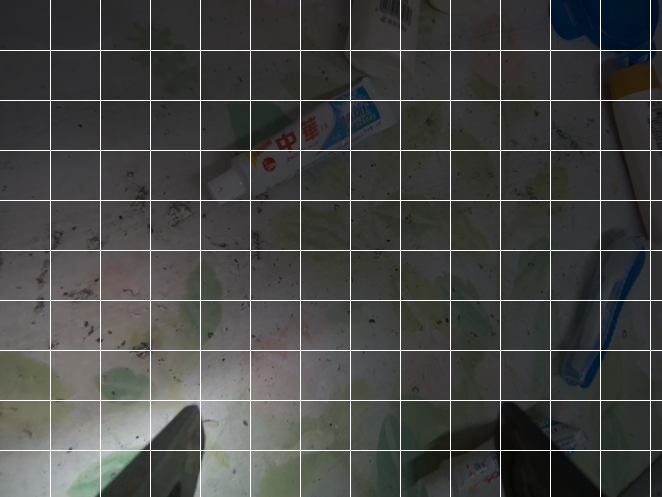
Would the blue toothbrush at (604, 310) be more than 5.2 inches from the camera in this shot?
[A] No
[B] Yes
[B] Yes
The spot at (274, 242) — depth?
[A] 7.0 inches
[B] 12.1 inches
[A] 7.0 inches
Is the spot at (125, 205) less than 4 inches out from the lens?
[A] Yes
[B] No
[B] No
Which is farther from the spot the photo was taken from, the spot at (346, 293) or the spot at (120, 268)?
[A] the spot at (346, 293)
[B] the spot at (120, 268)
[A] the spot at (346, 293)
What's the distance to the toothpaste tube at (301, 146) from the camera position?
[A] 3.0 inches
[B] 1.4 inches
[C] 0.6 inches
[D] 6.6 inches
[D] 6.6 inches
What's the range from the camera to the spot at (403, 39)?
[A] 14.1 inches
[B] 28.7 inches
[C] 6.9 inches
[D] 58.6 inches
[C] 6.9 inches
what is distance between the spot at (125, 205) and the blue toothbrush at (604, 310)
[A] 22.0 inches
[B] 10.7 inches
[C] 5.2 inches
[B] 10.7 inches
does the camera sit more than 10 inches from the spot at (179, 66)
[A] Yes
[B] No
[B] No
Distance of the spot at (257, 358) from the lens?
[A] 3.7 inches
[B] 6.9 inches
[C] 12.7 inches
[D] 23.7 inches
[B] 6.9 inches
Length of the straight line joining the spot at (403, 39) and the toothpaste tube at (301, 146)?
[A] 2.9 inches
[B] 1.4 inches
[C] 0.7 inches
[A] 2.9 inches
